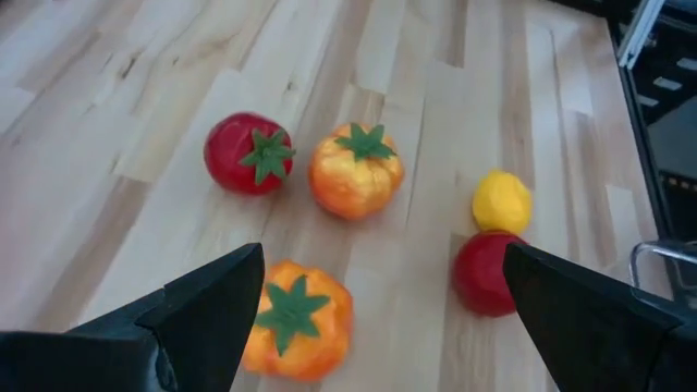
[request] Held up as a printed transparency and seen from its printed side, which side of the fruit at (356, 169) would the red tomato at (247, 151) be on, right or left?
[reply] Left
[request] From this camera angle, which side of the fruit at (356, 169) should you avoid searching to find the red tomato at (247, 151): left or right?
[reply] Right
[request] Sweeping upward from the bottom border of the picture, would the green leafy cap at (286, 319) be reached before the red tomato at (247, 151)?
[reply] Yes
